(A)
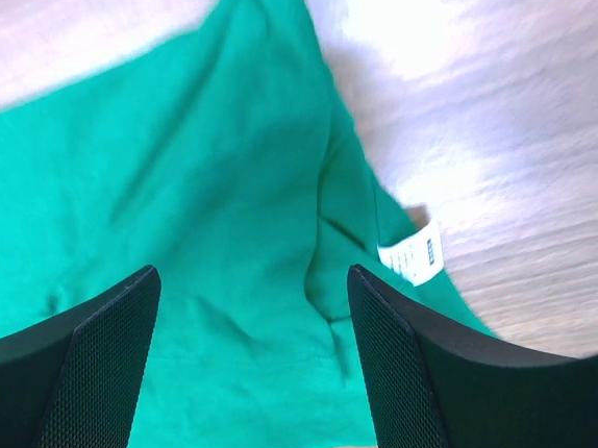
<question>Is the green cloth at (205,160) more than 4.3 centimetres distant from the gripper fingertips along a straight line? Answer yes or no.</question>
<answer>yes</answer>
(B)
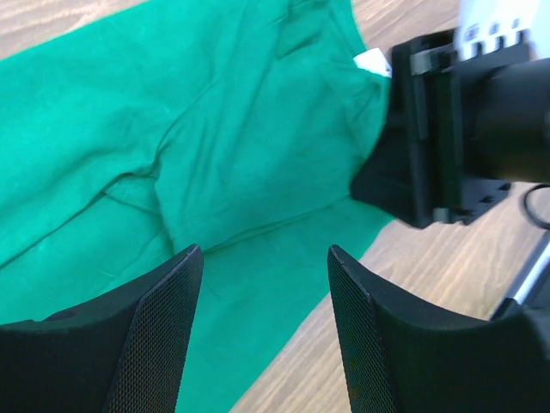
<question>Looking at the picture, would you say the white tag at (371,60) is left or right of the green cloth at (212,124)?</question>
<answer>right</answer>
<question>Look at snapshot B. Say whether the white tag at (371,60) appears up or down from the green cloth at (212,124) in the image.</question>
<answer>up</answer>
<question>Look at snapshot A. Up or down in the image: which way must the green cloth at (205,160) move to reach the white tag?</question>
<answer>down</answer>
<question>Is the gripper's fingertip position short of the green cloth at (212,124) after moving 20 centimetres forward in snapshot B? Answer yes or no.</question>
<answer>no</answer>
